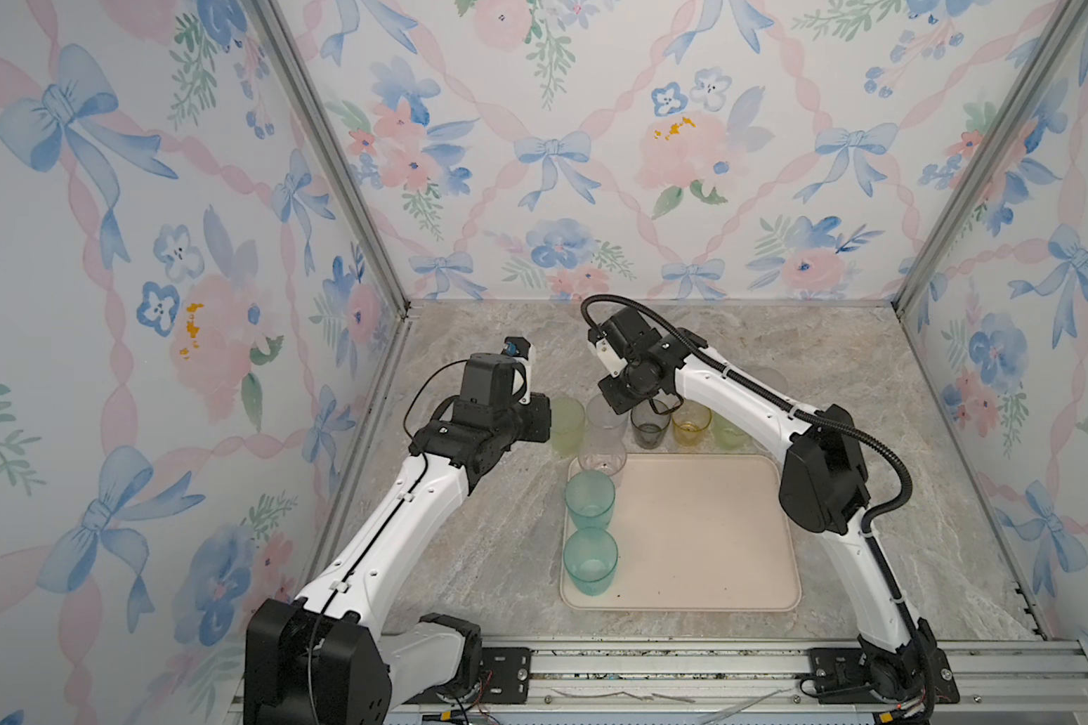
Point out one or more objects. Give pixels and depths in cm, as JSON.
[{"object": "clear textured tumbler", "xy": [606, 453], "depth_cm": 95.6}, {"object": "beige plastic tray", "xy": [713, 534], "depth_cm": 89.0}]
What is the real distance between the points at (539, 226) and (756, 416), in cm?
70.6
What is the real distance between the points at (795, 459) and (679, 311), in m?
0.721
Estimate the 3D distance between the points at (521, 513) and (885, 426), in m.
0.721
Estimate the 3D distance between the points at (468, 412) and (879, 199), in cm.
93.5
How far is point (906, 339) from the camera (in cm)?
124.6
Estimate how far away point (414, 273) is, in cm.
121.8
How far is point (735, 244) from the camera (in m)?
1.165
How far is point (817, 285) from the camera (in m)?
1.261
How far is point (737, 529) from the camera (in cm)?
89.3
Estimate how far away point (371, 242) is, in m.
1.111
